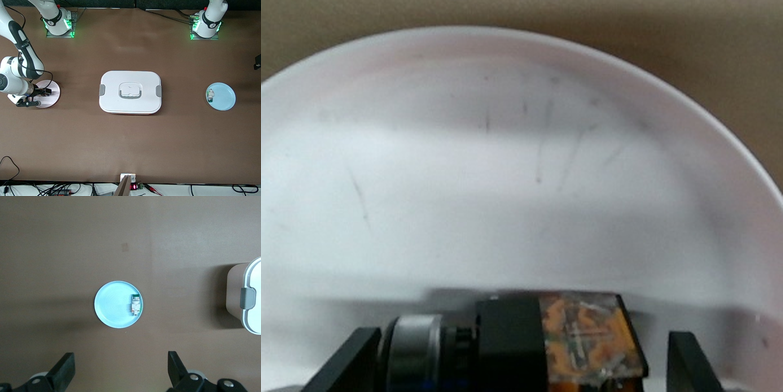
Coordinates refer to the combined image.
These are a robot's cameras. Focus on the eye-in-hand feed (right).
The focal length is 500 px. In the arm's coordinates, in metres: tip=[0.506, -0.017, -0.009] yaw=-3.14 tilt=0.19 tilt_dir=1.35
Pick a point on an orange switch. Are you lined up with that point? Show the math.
Orange switch: at (534, 374)
Where the gripper would land: (530, 345)
Error right in the picture ≈ 0.005 m
Error up in the picture ≈ 0.020 m, ignoring height (the point only appears below the landing spot because of the viewpoint)
Picture right, in the arm's axes = (cos(yaw), sin(yaw)) = (cos(-3.14), sin(-3.14)) = (-1.000, -0.002)
Picture up, in the arm's axes = (-sin(yaw), cos(yaw)) = (0.002, -1.000)
Move = error right * picture right + error up * picture up = 0.005 * (-1.000, -0.002) + 0.020 * (0.002, -1.000) = (-0.005, -0.020) m
New position = tip + move = (0.506, -0.017) + (-0.005, -0.020) = (0.501, -0.037) m
Distance to move = sqrt((-0.005)^2 + (-0.020)^2) = 0.021 m
Lined up (within 0.02 m)? 0.021 >= 0.02, so no
